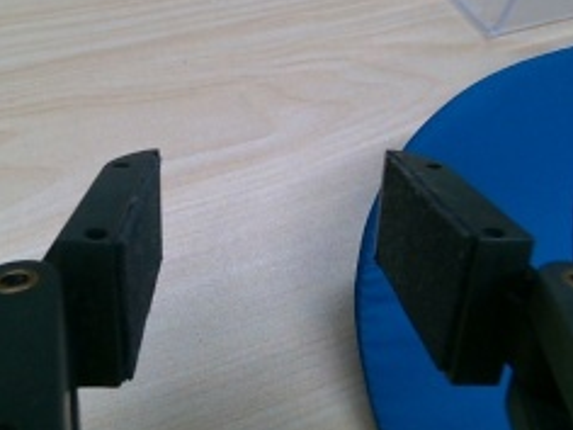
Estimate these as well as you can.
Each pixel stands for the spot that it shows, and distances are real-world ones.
Q1. So how far is point (x=105, y=285) from point (x=462, y=423)? Reply in plain English.
A1. approx 10.1 centimeters

Q2. Need the farther of point (x=105, y=285) and point (x=40, y=156) from the camera. Reply in plain English.
A2. It would be point (x=40, y=156).

Q3. Need to know the nearer one: point (x=462, y=423) or point (x=217, y=1). Reply in plain English.
A3. Point (x=462, y=423) is the nearer one.

Q4. Could you estimate how far point (x=10, y=13) is from the camera? Reply in plain English.
A4. Its depth is about 20.3 centimeters.

Q5. Need to know the nearer one: point (x=387, y=134) or point (x=489, y=324). Reply in plain English.
A5. The nearer one is point (x=489, y=324).

Q6. Distance from point (x=387, y=134) to point (x=10, y=13)? Reply in plain English.
A6. The distance is about 15.8 centimeters.

Q7. I want to know how far point (x=217, y=1) is from point (x=40, y=156). Reply in plain English.
A7. Just about 10.3 centimeters.

